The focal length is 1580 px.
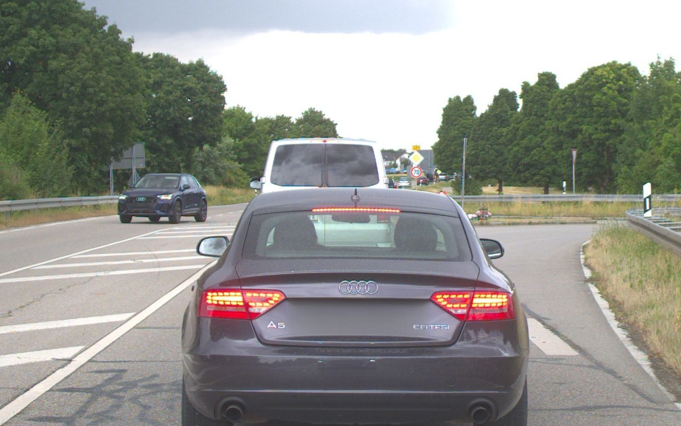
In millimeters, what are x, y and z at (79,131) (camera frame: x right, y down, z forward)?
(-11869, -3675, 72280)

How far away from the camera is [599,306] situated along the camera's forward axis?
17.6m

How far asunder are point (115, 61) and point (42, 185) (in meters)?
20.4

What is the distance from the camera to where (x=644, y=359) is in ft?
42.4

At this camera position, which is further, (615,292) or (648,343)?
(615,292)

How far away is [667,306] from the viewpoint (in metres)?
15.6

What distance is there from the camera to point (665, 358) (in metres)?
12.8

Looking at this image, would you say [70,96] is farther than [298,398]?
Yes

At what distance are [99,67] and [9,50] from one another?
4487 mm

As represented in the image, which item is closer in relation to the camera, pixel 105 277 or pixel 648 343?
pixel 648 343

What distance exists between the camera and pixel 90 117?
72112 mm

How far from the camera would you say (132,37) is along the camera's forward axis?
7486cm

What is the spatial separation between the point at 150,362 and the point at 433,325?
17.7ft

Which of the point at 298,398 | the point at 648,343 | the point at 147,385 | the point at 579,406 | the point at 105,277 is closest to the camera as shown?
the point at 298,398

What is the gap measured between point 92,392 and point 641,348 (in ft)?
17.0

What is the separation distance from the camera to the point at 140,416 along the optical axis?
9.89 meters

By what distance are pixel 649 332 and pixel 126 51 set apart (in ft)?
201

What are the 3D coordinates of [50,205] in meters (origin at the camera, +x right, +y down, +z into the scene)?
(-9.22, -0.23, 50.55)

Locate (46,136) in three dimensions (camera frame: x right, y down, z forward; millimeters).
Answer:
(-11148, -2902, 60238)

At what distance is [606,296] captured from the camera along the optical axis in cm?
1904

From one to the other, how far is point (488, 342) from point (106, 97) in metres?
65.8

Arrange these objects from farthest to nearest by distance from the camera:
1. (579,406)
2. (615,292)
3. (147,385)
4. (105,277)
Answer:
(105,277) > (615,292) > (147,385) > (579,406)

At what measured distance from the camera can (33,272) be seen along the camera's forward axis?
76.1 feet
